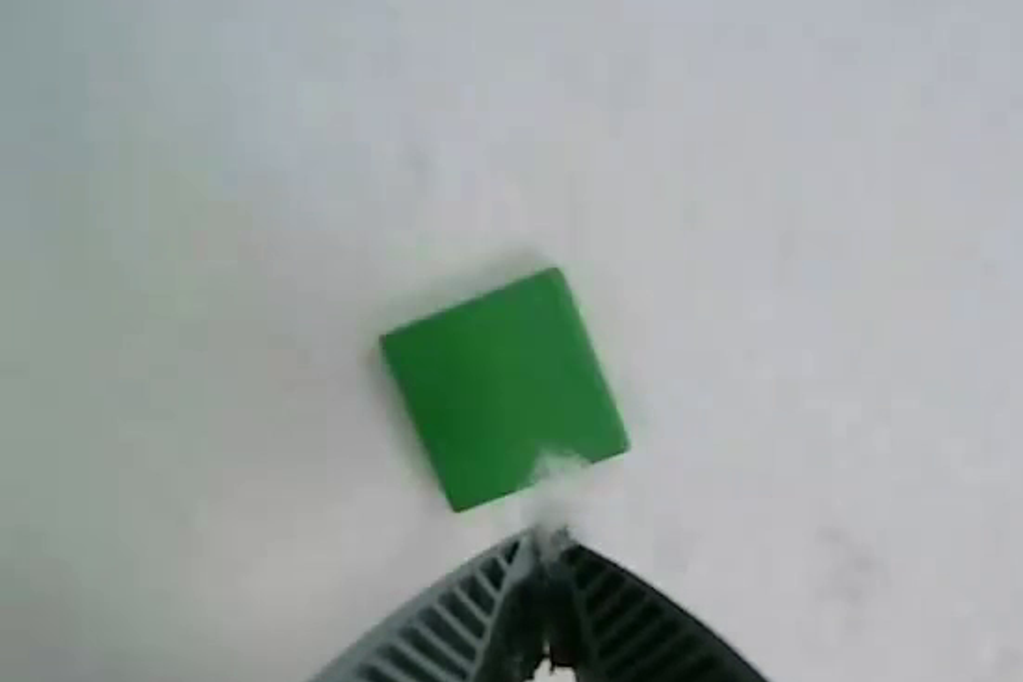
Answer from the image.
the green square at <504, 389> grasp width (millimetres): 38
